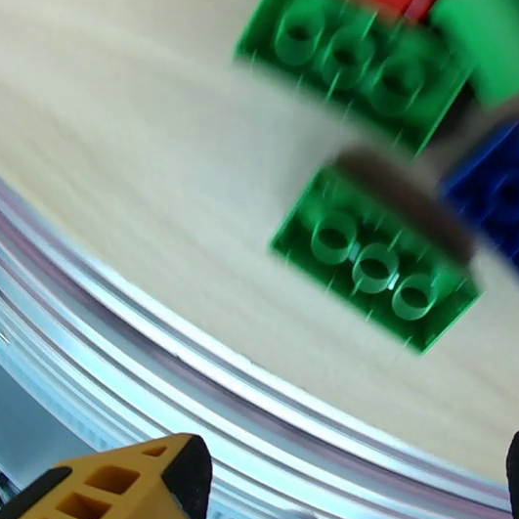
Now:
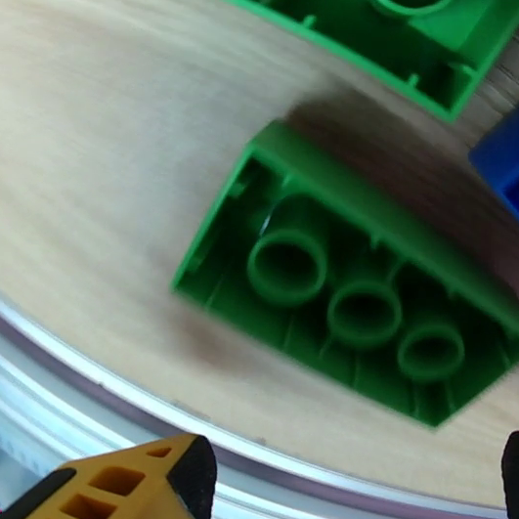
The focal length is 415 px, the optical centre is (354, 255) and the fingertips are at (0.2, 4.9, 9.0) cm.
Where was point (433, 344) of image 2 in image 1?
[413, 293]
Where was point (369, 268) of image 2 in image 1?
[378, 242]
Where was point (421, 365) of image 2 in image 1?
[406, 307]
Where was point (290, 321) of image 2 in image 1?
[334, 272]
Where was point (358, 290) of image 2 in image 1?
[369, 256]
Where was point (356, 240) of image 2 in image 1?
[370, 226]
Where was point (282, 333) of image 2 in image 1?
[329, 279]
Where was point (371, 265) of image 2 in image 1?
[379, 241]
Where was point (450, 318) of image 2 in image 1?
[425, 276]
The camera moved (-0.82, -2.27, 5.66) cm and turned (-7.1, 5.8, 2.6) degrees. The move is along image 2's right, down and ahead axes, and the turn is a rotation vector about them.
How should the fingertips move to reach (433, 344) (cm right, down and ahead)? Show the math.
Match in image 1: (413, 293)
Lens distortion: small
With the camera's turn undone = (413, 293) rotated by (7.1, -5.8, -2.6) degrees = (371, 240)
Shift in y = 240 - 344 = -104 px
Pixels from centre = 240 - 255 = -15 px
Depth = (focal length × move down - pixels from centre × move ahead) / shift = (415 × (-2.27) - (-15) × 5.66) / (-104) = (-942.05 - (-84.9)) / (-104) = -857.15 / (-104) = 8.2 cm
Right of the camera = (x - centre x) × depth / focal length = (433 - 354) × 8.2 / 415 = 1.6 cm
Down from the camera = (y - centre y) × depth / focal length = (344 - 255) × 8.2 / 415 = 1.8 cm
From the fingertips = (right, down, depth) - fingertips = (1.6, 1.8, 8.2) - (0.2, 4.9, 9.0) = (1.4, -3.1, -0.8) cm
Between the fingers? no
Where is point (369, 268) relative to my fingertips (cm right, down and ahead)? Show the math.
Match in image 1: (378, 242)
Lens distortion: small
With the camera's turn undone = (378, 242) rotated by (7.1, -5.8, -2.6) degrees = (334, 190)
Shift in y = 190 - 268 = -78 px
Pixels from centre = 190 - 255 = -65 px
Depth = (focal length × move down - pixels from centre × move ahead) / shift = (415 × (-2.27) - (-65) × 5.66) / (-78) = (-942.05 - (-367.9)) / (-78) = -574.15 / (-78) = 7.4 cm
Right of the camera = (x - centre x) × depth / focal length = (369 - 354) × 7.4 / 415 = 0.3 cm
Down from the camera = (y - centre y) × depth / focal length = (268 - 255) × 7.4 / 415 = 0.2 cm
From the fingertips = (right, down, depth) - fingertips = (0.3, 0.2, 7.4) - (0.2, 4.9, 9.0) = (0.1, -4.7, -1.6) cm
Between the fingers? no
